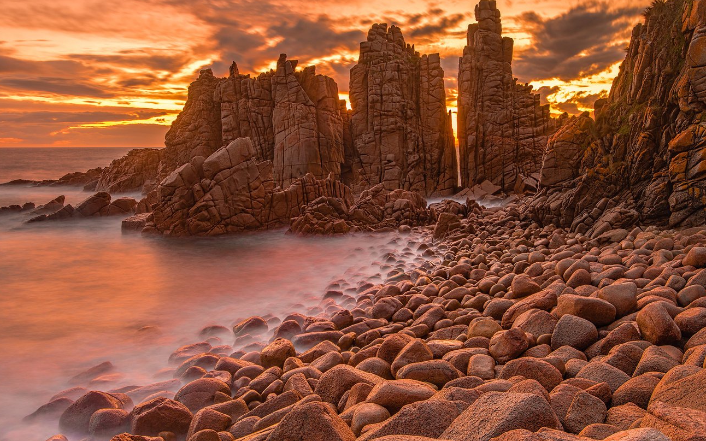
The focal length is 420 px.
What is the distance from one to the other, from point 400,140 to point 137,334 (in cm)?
2957

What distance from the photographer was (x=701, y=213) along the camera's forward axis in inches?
357

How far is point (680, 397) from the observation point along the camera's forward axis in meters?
2.80

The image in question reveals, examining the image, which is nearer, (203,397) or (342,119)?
(203,397)

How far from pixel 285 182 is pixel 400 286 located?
83.4 ft

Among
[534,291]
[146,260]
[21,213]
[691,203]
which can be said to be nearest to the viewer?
[534,291]

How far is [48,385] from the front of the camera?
20.5 ft

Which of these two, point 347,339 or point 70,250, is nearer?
point 347,339

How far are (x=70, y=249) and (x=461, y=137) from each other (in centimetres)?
2829

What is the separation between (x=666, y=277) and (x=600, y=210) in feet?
20.5

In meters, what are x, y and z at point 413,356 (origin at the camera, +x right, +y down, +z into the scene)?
(0.65, 1.46, 4.54)

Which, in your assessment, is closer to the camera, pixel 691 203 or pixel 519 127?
pixel 691 203

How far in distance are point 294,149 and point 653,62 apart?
25456mm

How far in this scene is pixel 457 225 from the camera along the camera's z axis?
1672 cm

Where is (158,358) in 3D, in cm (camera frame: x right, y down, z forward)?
(-332, 234, 707)

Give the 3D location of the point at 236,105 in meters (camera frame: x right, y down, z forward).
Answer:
(-10.17, -10.09, 36.55)

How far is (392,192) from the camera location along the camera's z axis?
23099 mm

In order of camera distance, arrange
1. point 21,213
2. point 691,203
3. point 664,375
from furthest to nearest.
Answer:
point 21,213 > point 691,203 > point 664,375

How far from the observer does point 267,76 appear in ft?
119

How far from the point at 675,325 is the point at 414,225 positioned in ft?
53.2

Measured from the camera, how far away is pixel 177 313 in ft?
32.1

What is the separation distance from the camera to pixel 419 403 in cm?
293

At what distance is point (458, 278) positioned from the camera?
8999 mm
